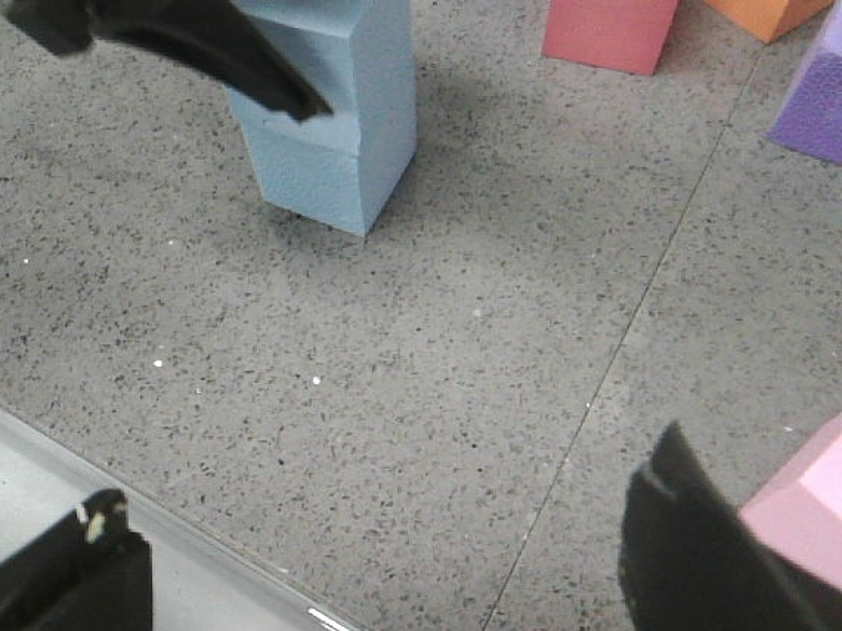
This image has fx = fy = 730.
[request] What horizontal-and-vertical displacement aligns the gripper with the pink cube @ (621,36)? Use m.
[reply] 0.126 m right / 0.084 m up
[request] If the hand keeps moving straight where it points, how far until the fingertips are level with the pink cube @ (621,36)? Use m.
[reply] around 0.308 m
